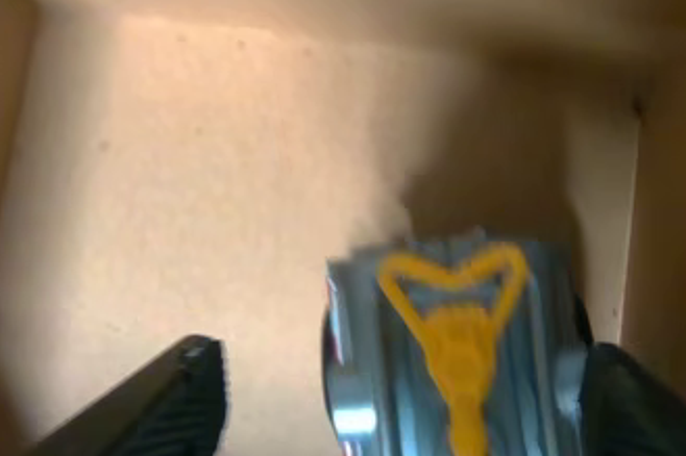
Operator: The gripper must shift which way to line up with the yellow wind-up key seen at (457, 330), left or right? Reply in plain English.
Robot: The lateral correction needed for the yellow wind-up key seen at (457, 330) is to the right.
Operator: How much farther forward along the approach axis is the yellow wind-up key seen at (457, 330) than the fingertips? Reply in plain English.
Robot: The yellow wind-up key seen at (457, 330) lies ahead of the gripper tips, along the gripper axis, by 0.9 in.
